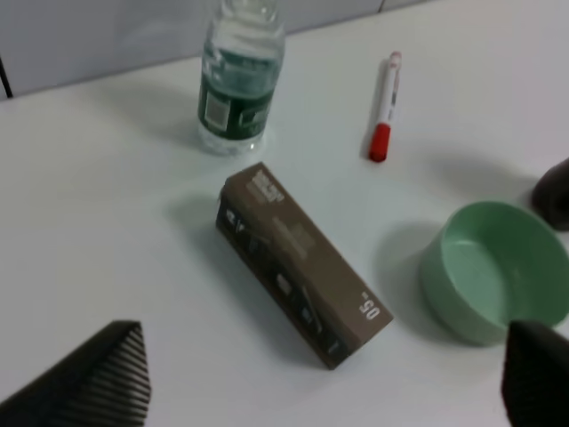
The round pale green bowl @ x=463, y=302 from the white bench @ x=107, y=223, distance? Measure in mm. 266 millimeters
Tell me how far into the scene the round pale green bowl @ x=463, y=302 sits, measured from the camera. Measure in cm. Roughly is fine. 39 centimeters
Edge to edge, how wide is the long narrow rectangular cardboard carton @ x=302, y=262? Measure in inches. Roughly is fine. 2 inches
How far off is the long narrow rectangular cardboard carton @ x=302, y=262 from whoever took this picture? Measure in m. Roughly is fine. 0.37 meters
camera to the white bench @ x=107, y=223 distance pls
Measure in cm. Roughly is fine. 40 centimeters
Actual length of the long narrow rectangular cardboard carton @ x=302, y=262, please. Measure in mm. 148 millimeters
